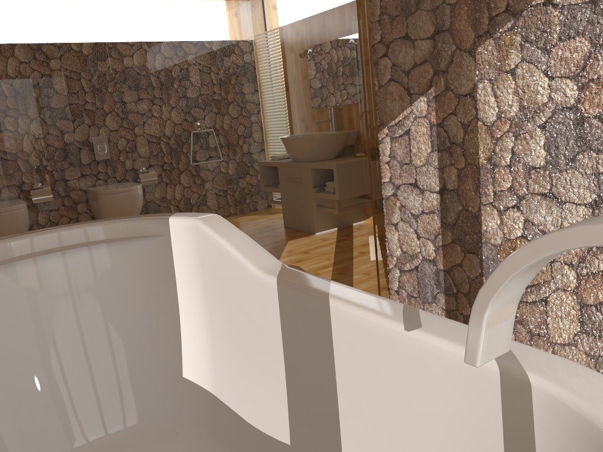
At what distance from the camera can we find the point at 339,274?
10.4 feet

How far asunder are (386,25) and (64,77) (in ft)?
10.6

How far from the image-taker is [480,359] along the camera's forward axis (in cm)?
31

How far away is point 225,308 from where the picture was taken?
1.47 m

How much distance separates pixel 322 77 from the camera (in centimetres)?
458

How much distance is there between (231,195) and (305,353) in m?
4.33

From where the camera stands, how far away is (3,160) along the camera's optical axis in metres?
4.23

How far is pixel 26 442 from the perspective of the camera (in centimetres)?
145

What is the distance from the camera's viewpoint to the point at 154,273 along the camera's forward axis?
65.4 inches

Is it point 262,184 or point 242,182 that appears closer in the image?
point 262,184

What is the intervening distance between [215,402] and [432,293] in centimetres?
110

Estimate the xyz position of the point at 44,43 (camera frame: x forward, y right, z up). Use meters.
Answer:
(4.30, -2.07, 1.47)

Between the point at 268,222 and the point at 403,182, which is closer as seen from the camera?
the point at 403,182

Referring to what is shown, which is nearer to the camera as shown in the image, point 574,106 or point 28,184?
point 574,106

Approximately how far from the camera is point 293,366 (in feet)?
3.97

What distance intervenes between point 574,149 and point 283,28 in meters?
3.76

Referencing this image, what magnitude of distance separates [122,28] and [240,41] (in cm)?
114

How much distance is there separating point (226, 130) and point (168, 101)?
64 cm

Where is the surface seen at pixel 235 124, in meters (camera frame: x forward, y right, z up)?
(5.33, -0.66, 1.02)

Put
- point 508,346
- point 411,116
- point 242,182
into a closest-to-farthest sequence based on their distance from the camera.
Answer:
1. point 508,346
2. point 411,116
3. point 242,182

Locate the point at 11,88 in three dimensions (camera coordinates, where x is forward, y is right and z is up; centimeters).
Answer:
(420, -228, 108)

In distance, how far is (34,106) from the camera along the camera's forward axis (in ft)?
14.1

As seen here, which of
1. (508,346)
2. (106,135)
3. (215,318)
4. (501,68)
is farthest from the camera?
(106,135)
